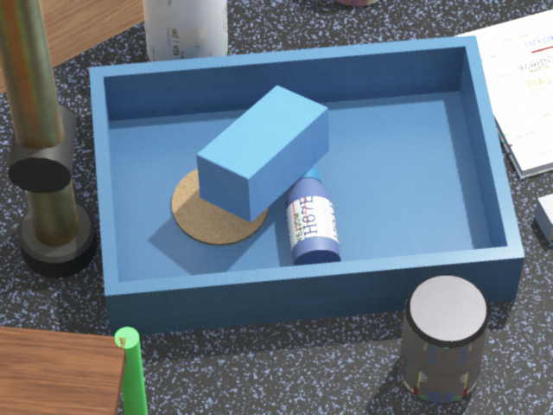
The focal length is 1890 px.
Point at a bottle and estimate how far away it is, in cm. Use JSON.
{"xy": [311, 221], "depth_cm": 176.0}
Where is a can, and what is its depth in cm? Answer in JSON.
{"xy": [443, 338], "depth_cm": 161.9}
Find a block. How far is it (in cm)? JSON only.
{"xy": [263, 153], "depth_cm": 173.6}
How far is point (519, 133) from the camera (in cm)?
185.9
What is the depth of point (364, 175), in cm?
184.5
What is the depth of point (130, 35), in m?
1.95
